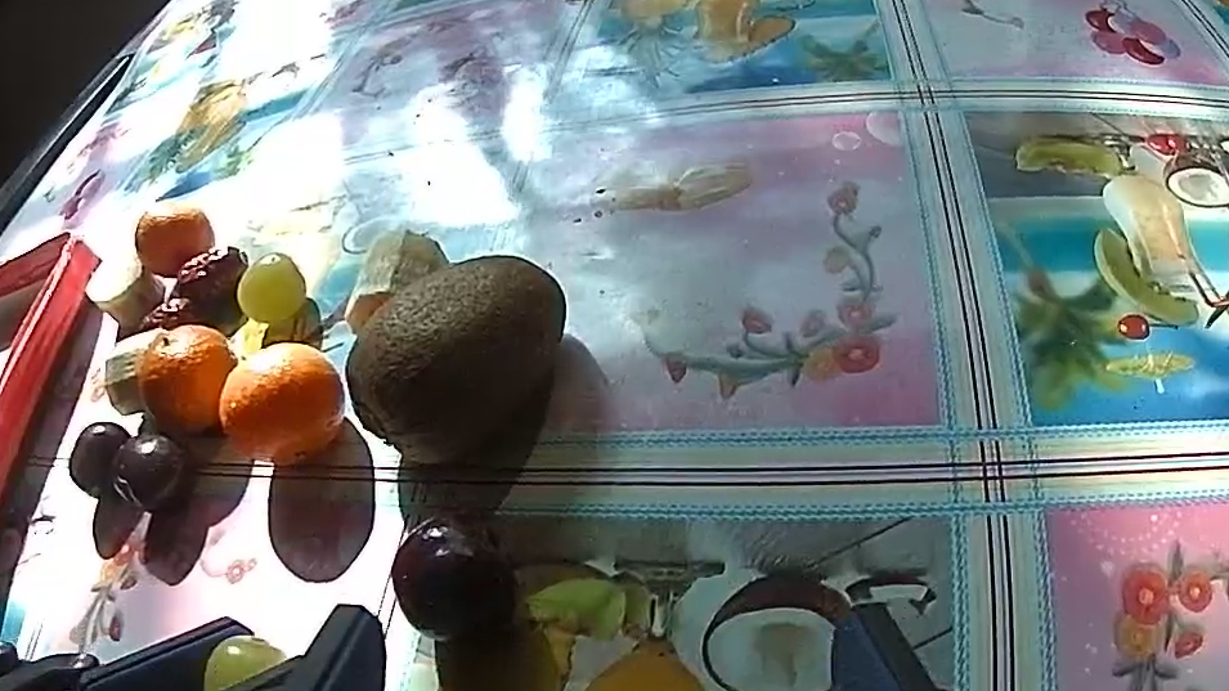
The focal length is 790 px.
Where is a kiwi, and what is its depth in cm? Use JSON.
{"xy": [453, 355], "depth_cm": 18.5}
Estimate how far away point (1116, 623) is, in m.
0.14
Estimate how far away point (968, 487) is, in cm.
16.5
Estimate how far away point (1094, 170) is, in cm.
20.6
